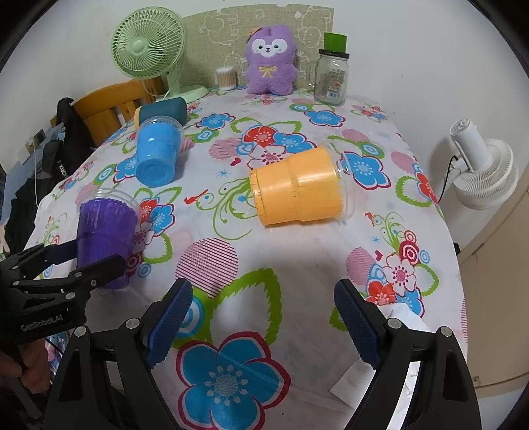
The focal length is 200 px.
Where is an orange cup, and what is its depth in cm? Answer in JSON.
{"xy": [298, 187], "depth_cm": 15.5}
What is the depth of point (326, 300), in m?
0.151
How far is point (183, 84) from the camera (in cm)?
53.7
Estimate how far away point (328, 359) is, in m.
0.123
